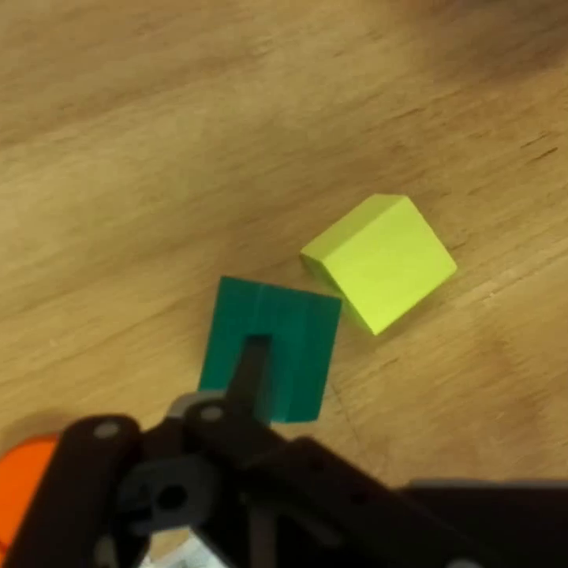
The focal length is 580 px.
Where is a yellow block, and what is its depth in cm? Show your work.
Position in the image: (390, 264)
Endpoints: (338, 293), (428, 222)
Span in the image = √((428 - 338)² + (293 - 222)²) = 115 px
Physical span ≈ 3.5 cm
Depth = focal length · physical span / span in the image = 580 · 3.5 / 115 = 17.7 cm
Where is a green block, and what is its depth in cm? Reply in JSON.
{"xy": [303, 348], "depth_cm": 16.2}
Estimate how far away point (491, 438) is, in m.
0.215
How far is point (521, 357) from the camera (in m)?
0.216
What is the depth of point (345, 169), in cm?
20.3
